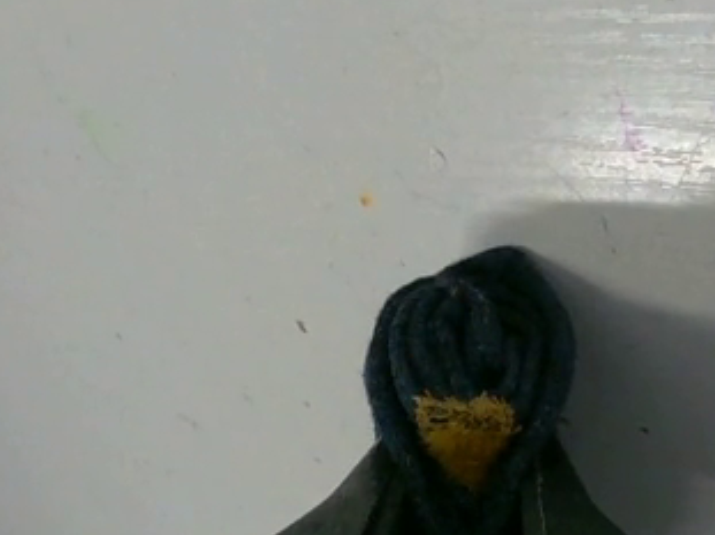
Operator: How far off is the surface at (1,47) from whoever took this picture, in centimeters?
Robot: Maybe 24.1 centimeters.
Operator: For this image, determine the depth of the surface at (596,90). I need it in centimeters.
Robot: Somewhere near 12.3 centimeters.
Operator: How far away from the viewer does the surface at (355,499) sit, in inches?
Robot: It's 4.2 inches away.
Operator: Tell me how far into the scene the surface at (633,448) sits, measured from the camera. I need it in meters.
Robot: Depth: 0.145 meters.
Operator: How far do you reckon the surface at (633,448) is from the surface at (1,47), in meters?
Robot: Just about 0.183 meters.
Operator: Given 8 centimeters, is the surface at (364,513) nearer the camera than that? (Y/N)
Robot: N
